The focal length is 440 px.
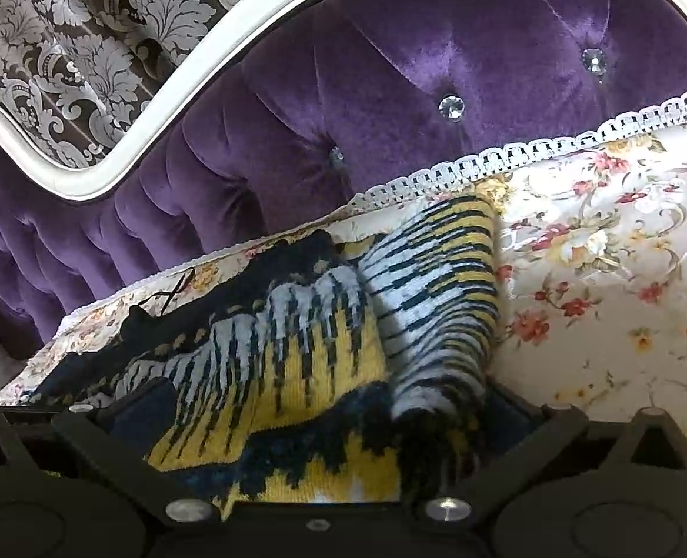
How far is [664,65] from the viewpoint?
182mm

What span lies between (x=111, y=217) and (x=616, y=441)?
1.764 feet

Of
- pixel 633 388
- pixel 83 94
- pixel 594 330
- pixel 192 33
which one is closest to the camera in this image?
pixel 633 388

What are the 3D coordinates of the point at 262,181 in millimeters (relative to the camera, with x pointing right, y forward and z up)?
(-62, 331, 76)

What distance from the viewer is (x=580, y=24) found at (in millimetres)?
193

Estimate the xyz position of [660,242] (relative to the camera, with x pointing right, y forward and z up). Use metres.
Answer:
(0.121, 0.135, 0.014)

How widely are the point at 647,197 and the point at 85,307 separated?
0.640m

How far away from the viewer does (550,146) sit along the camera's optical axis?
0.223m

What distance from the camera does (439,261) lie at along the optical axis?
16.7cm

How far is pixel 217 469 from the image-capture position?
0.134 metres

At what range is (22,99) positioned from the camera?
0.443 m

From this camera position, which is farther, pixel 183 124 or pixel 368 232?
pixel 183 124

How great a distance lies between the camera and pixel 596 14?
0.613ft

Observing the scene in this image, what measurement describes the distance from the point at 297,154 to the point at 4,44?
48.8 cm

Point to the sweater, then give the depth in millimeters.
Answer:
(280,354), 167 millimeters

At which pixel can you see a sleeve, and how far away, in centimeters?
(440,296), 15.2 centimeters

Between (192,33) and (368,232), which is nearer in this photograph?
(368,232)

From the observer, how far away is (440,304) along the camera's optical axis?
0.487 feet

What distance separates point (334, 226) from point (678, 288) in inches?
8.49
